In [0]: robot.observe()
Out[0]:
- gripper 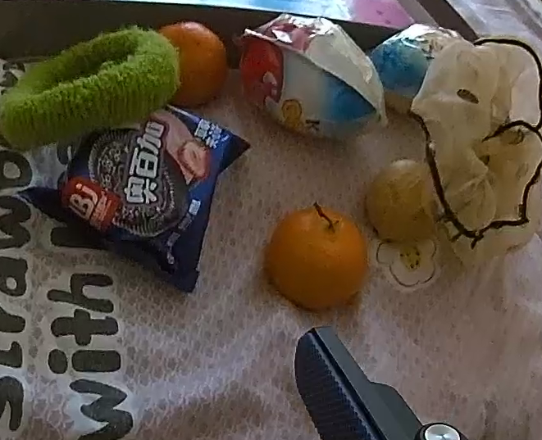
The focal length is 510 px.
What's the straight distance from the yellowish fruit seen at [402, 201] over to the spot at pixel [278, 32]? approximately 0.087m
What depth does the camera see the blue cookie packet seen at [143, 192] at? approximately 0.170m
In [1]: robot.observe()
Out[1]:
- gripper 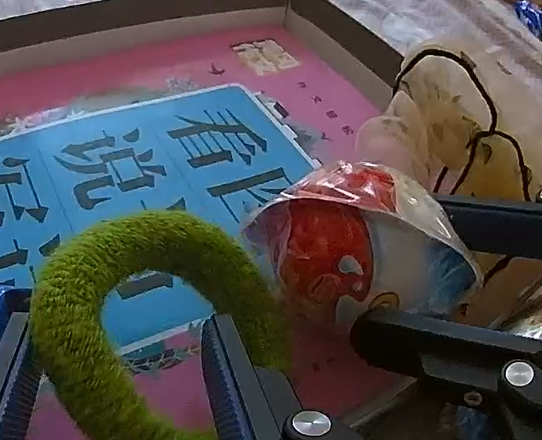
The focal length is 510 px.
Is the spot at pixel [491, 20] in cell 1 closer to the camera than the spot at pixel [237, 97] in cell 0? no
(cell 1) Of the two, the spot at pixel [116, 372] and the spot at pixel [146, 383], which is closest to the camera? the spot at pixel [116, 372]
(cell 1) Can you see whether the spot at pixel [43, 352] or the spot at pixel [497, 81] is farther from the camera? the spot at pixel [497, 81]
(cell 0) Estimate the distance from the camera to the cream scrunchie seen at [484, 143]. approximately 0.211m
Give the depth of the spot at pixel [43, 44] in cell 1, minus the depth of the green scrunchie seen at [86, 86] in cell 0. 0.071m
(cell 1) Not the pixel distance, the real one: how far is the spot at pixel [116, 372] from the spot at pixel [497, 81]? approximately 0.177m
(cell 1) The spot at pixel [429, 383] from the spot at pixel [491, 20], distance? approximately 0.405m
